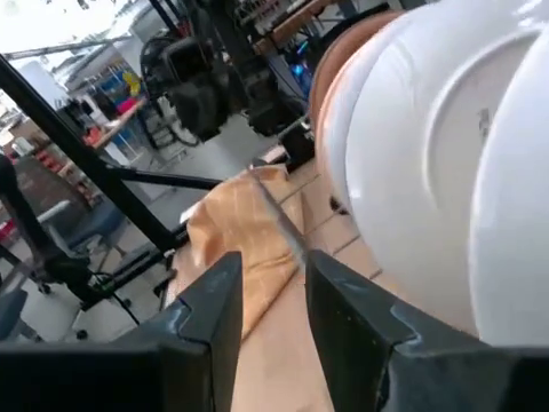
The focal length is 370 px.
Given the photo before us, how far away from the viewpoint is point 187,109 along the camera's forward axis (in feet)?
1.422

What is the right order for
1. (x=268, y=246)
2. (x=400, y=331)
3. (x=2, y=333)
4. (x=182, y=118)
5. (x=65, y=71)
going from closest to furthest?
(x=400, y=331) → (x=182, y=118) → (x=268, y=246) → (x=2, y=333) → (x=65, y=71)

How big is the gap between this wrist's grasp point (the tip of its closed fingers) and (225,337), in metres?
0.041

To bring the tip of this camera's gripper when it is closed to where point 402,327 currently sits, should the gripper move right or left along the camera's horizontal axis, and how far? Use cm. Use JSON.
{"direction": "right", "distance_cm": 2.1}

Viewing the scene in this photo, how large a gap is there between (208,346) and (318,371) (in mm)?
353

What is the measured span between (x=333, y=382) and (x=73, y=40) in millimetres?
5325

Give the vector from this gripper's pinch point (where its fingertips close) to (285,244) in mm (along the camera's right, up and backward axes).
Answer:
(14, -37, -433)

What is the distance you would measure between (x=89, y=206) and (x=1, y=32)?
3.068 metres

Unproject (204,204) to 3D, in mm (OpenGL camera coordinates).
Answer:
(-130, 3, -672)

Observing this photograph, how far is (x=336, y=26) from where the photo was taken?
2692mm

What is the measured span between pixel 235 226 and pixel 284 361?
27.0 cm

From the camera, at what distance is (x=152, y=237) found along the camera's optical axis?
784 millimetres

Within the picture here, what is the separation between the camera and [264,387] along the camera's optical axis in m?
0.394

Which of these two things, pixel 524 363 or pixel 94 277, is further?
pixel 94 277

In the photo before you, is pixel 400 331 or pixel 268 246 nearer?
pixel 400 331

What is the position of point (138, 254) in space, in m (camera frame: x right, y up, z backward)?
(-0.327, -0.117, -0.868)

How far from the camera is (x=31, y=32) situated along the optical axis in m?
4.081

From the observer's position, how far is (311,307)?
0.099 m

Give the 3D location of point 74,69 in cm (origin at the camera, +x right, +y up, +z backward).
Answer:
(-246.1, 168.6, -434.0)

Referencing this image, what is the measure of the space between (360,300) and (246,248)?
53.6cm

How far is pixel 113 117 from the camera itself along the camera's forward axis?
146.09 inches

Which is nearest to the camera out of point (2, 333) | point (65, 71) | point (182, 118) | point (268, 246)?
point (182, 118)

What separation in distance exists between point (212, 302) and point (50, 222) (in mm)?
2403

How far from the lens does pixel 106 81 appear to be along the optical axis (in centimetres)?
450.0

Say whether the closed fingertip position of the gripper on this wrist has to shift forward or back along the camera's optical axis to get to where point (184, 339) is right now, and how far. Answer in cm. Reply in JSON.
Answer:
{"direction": "back", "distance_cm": 5.2}

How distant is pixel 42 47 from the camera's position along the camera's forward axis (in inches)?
162.94

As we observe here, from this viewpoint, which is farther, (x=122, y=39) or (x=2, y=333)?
(x=122, y=39)
